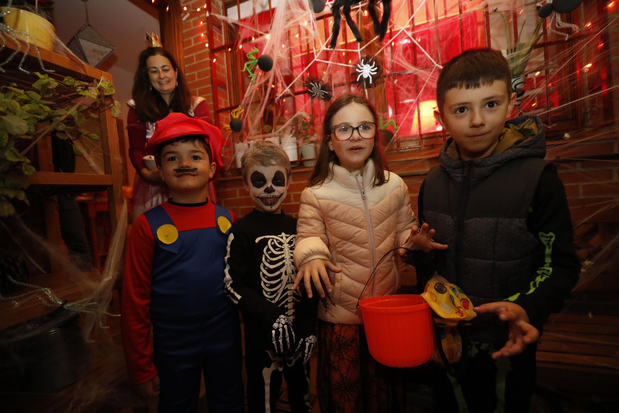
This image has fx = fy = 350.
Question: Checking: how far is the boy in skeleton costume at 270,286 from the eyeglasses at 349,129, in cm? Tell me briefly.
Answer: About 55.6 centimeters.

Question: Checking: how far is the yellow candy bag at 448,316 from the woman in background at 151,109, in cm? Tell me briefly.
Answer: About 136.0 centimeters.

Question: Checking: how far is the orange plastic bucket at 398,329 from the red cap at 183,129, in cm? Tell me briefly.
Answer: About 88.8 centimeters.

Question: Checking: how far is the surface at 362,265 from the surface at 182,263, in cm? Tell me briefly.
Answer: About 57.0 centimeters.

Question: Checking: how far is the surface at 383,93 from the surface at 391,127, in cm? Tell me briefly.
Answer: About 18.6 centimeters.

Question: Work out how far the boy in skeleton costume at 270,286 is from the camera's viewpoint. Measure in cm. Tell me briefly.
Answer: Close to 112.5 centimeters.

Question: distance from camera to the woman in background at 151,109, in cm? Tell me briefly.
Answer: Around 148.3 centimeters.

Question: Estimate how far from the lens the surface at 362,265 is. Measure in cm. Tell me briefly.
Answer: About 109.7 centimeters from the camera.

